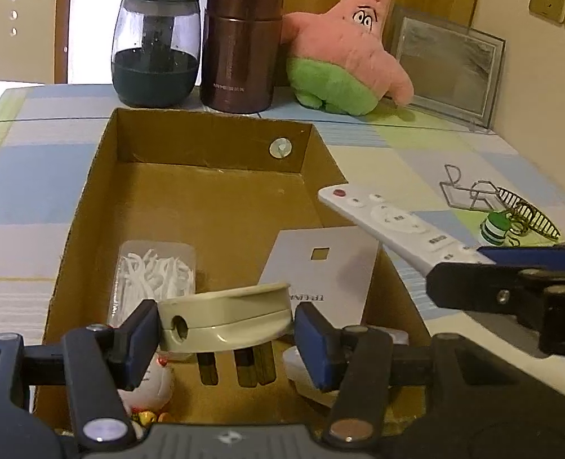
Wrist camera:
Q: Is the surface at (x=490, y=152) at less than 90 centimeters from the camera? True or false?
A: true
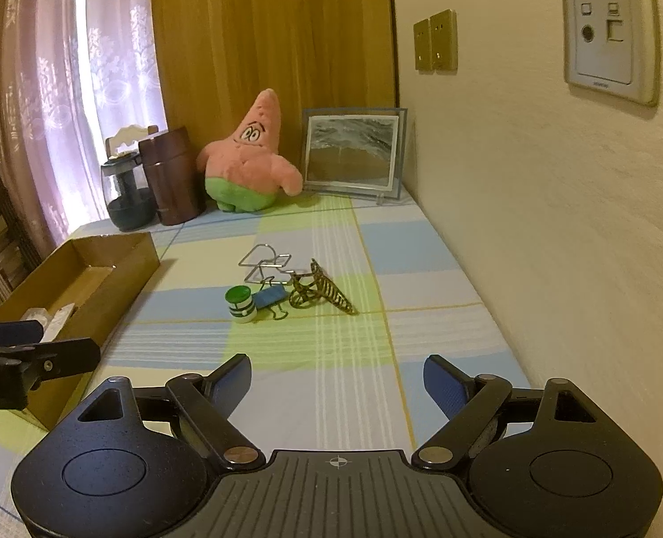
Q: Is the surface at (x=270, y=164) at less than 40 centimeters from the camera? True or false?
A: false
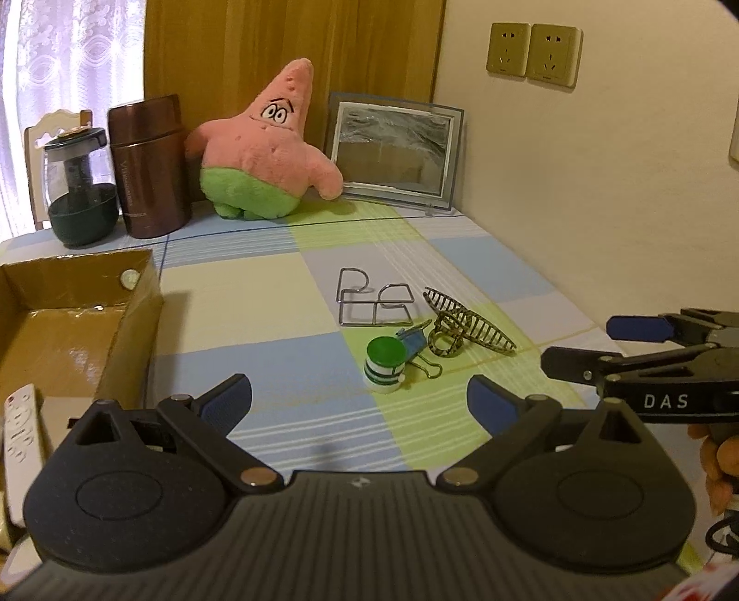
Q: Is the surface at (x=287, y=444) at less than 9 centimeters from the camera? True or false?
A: false
